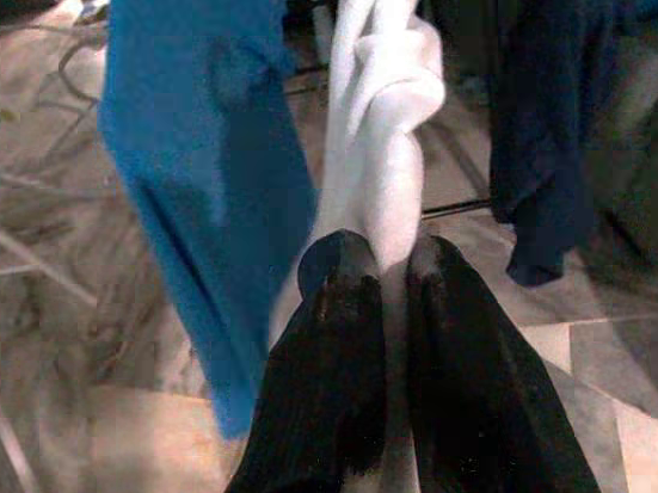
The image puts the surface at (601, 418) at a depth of 76 cm.
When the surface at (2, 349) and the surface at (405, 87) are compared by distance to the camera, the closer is the surface at (405, 87).
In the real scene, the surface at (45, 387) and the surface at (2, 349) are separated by 17 cm, point to point.
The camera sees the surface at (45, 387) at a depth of 96 cm.
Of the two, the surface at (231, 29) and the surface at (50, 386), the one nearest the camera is the surface at (231, 29).
